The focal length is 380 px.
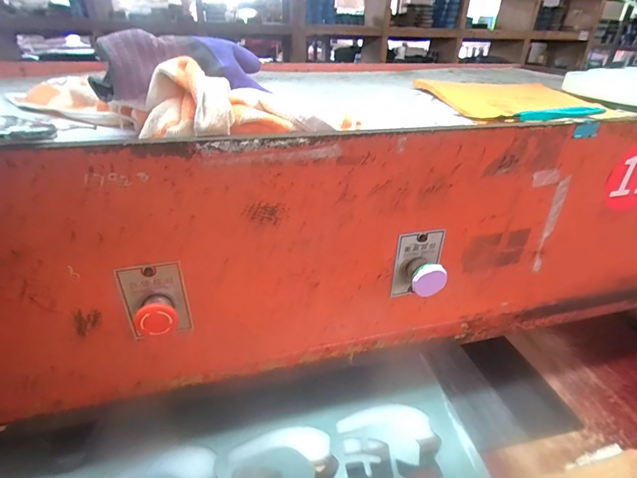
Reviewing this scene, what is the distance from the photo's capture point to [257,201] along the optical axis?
0.36 m

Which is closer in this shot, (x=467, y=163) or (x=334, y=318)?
(x=467, y=163)

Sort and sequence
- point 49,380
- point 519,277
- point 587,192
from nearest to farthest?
point 49,380 < point 587,192 < point 519,277

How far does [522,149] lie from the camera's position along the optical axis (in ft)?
1.35

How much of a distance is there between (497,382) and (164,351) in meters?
0.52

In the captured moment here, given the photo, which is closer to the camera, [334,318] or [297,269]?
[297,269]

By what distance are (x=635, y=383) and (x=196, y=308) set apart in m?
0.67

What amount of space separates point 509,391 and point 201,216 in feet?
1.68

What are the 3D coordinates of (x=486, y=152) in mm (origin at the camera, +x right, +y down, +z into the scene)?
(179, -92, 401)

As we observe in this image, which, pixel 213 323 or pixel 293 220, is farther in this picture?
pixel 213 323

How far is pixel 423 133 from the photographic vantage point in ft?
1.21

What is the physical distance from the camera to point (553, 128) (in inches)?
16.07

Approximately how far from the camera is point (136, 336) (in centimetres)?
39.5

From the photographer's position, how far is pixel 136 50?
1.072 feet

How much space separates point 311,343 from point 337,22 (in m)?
2.60

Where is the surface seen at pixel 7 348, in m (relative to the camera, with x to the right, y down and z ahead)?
(-0.297, 0.105, 0.359)

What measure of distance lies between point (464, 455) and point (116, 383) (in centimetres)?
40.2

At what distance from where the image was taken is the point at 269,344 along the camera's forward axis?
447 mm

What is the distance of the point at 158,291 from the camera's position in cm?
37.1

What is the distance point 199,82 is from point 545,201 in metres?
0.42

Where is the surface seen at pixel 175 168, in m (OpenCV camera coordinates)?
(-0.121, -0.059, 0.318)

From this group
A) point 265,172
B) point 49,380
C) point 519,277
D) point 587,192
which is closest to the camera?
point 265,172

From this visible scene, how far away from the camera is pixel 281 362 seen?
0.46 meters
